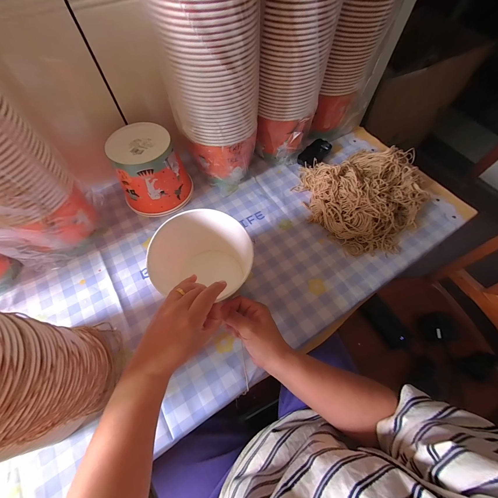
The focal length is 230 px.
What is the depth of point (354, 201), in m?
0.508
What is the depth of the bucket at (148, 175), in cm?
53.0
